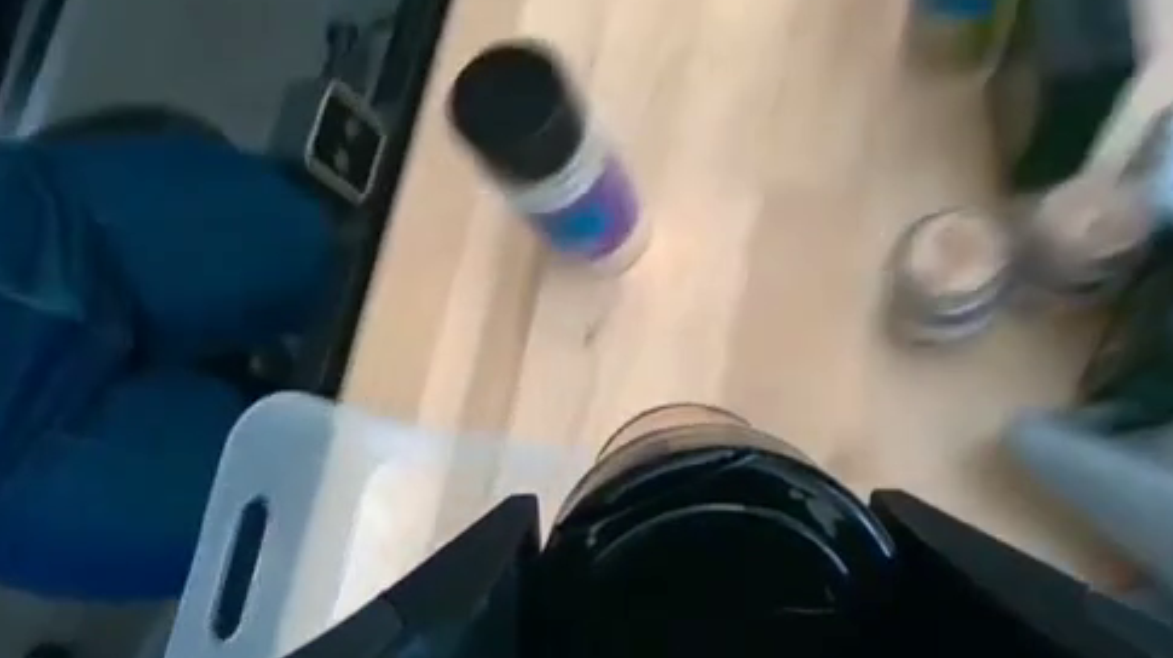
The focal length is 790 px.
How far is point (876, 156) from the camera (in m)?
0.345
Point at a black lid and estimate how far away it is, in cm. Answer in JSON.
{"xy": [513, 107], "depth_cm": 26.3}
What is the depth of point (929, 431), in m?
0.311
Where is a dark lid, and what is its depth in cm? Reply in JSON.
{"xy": [712, 579], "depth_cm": 8.4}
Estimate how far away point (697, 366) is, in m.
0.345
